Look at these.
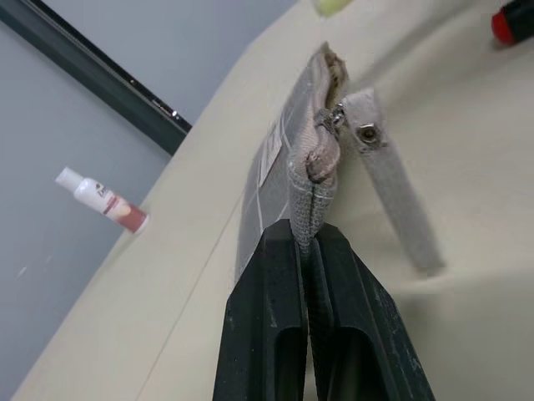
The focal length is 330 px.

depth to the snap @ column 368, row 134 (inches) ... 3.1
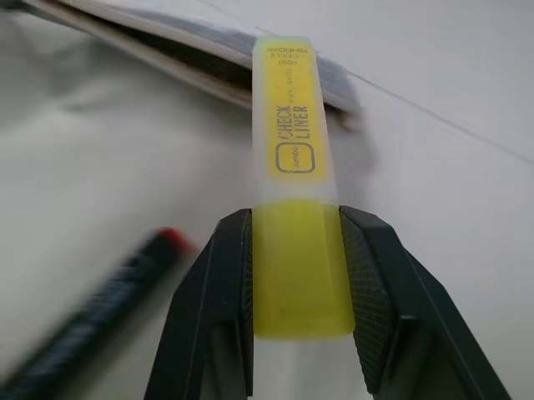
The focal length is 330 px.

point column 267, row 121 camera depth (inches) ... 4.4
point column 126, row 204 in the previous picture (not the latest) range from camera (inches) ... 20.0
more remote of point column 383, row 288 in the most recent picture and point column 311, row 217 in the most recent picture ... point column 311, row 217 in the most recent picture
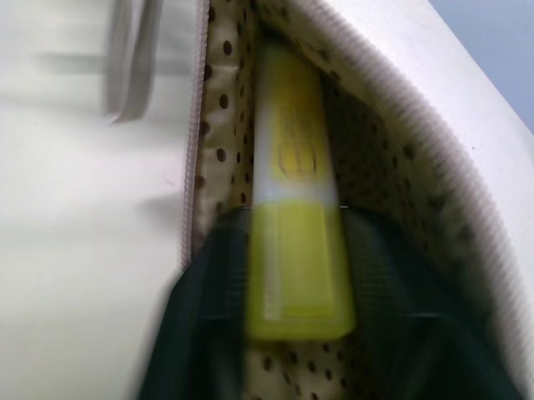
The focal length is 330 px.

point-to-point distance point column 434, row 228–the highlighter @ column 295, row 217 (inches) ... 1.3
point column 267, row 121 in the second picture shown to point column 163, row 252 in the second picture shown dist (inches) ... 2.9
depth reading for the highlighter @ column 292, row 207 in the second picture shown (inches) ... 3.6
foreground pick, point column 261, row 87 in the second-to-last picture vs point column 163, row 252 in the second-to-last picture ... point column 261, row 87 in the second-to-last picture
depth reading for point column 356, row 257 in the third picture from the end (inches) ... 2.9
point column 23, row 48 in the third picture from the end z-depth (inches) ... 31.5
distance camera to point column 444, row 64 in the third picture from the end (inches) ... 7.7
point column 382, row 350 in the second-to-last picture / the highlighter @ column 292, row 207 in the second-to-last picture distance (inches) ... 1.6
